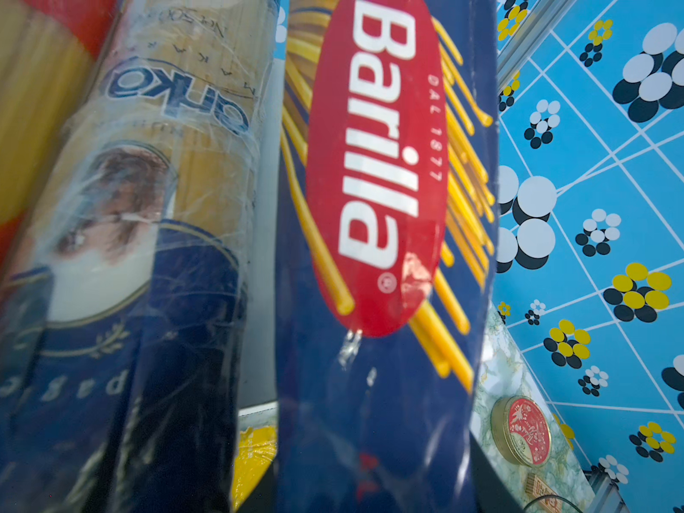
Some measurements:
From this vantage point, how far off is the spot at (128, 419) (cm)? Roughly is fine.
About 7 cm.
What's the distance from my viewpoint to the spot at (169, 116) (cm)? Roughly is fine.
About 11 cm.
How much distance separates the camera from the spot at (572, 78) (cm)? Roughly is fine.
About 43 cm.
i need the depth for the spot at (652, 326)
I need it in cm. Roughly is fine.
About 41 cm.
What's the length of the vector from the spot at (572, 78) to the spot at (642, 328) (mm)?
About 413 mm.
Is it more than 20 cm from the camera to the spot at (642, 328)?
Yes.
